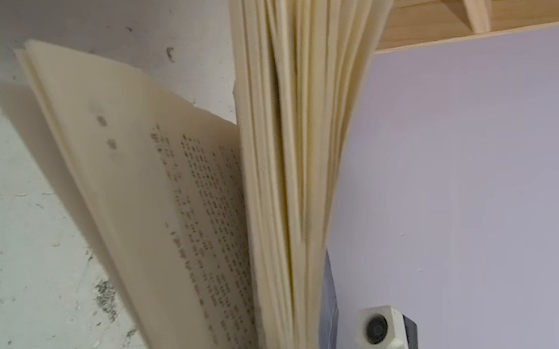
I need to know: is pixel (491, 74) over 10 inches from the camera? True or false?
true
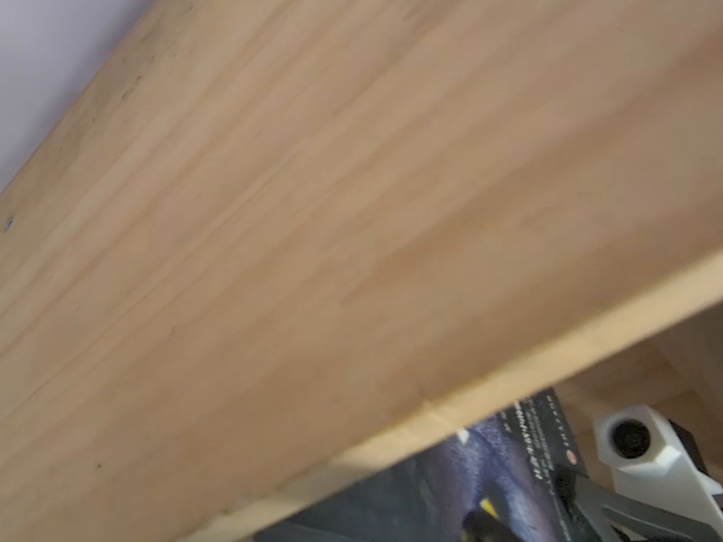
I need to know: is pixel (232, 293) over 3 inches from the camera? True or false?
true
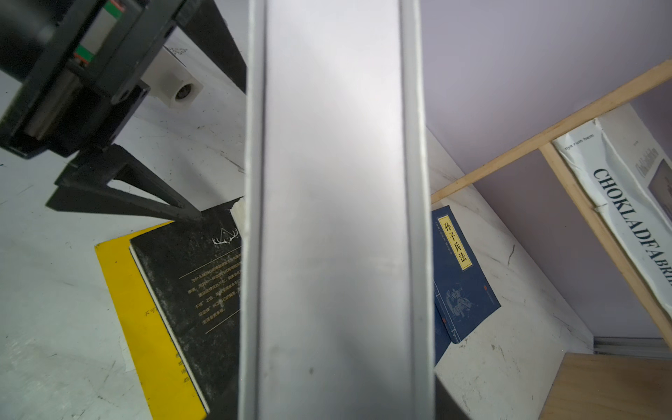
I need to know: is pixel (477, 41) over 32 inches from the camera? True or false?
false
